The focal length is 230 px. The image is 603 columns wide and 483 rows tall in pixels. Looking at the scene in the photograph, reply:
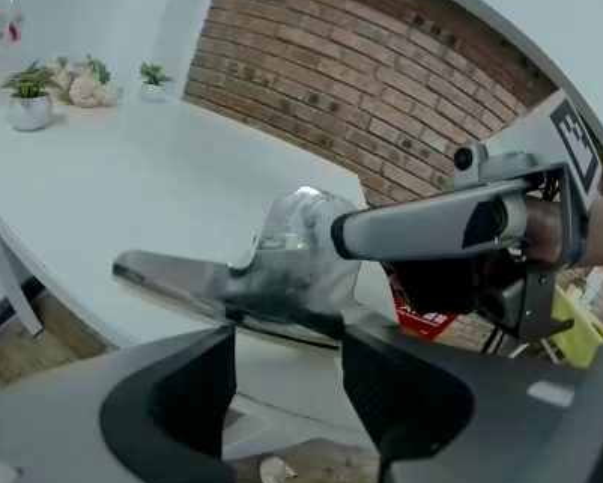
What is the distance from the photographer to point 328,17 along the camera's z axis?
1.760ft

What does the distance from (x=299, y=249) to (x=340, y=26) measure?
833mm

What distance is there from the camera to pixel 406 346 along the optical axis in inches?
2.69

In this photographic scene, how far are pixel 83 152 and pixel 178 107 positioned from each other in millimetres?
394

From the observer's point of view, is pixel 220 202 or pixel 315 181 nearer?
pixel 220 202

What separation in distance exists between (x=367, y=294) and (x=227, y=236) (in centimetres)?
13.5

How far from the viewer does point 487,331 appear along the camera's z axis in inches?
43.03

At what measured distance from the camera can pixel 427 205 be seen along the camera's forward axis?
0.10 metres

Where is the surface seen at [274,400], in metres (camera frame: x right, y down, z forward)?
(-0.013, 0.086, 0.108)

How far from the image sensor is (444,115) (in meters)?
0.65

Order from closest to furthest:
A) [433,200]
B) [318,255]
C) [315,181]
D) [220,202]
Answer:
[433,200]
[318,255]
[220,202]
[315,181]

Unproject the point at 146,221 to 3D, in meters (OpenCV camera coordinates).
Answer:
(-0.118, -0.013, 0.150)

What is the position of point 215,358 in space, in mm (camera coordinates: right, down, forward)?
(-31, 44, 76)

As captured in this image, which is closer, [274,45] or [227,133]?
[227,133]

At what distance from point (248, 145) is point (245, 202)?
0.24m

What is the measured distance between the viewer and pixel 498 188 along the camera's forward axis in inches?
3.46

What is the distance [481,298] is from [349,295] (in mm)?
95

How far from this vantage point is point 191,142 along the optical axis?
1.029 feet

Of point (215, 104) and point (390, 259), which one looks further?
point (215, 104)

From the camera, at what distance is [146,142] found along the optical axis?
0.819ft

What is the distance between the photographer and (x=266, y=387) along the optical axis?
113mm

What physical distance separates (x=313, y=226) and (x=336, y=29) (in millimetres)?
816

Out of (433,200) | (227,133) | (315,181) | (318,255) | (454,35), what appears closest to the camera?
(433,200)
